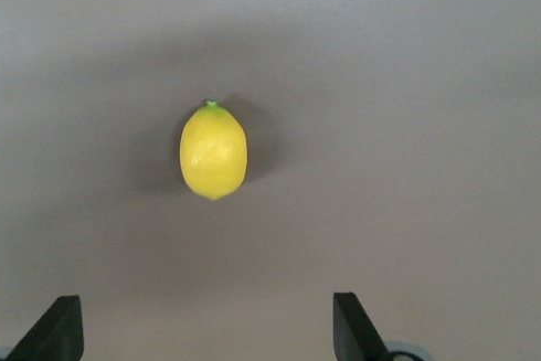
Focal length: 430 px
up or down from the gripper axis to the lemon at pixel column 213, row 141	Up.
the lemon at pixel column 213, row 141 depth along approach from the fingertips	0.210 metres.
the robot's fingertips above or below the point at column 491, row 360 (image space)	Above.
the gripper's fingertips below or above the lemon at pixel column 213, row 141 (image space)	Below.
